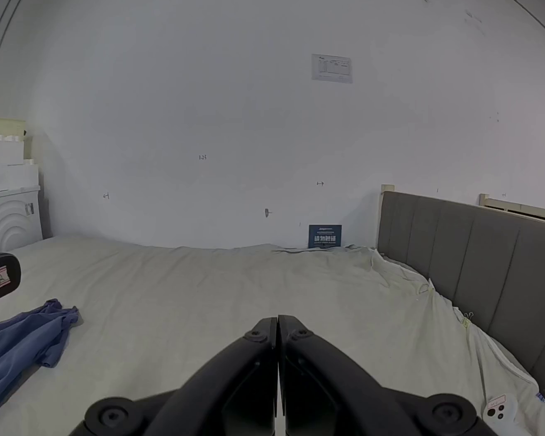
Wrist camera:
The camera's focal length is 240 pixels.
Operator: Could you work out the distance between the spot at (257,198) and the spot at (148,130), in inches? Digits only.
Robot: 28.7
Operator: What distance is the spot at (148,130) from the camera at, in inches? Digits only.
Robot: 45.0
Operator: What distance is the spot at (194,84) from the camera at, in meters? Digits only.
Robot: 1.099
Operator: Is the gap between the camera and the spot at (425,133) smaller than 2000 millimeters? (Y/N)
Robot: Y
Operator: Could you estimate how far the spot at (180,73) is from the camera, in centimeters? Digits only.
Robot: 108.6
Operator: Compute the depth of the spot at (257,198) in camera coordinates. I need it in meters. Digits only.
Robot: 1.200
